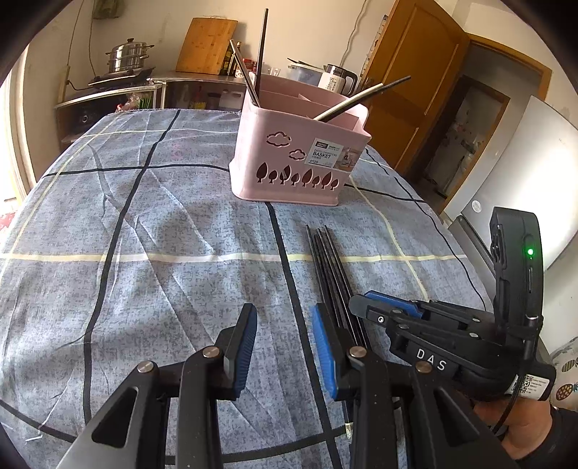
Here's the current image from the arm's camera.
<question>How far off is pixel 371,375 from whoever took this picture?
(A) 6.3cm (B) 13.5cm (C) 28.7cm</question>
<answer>(A)</answer>
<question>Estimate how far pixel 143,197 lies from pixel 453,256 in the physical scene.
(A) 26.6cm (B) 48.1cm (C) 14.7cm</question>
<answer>(B)</answer>
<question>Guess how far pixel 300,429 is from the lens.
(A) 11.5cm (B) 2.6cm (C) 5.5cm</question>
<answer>(A)</answer>
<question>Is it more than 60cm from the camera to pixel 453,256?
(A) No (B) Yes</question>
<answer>(A)</answer>
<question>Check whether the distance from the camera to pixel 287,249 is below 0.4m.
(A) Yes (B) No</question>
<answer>(A)</answer>
